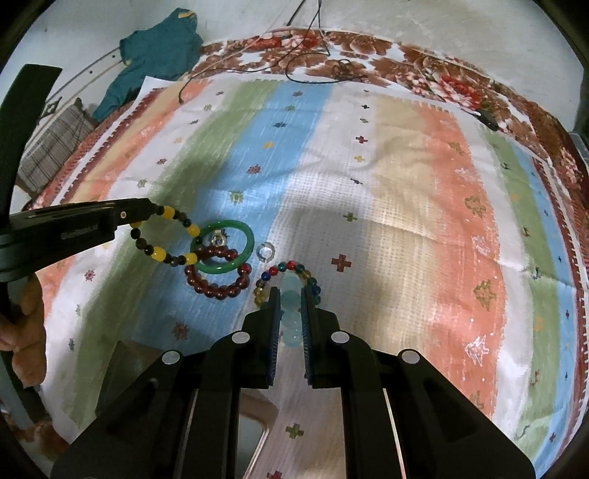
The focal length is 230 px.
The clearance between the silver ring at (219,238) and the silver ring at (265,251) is 1.6 inches.
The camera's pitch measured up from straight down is 29°.
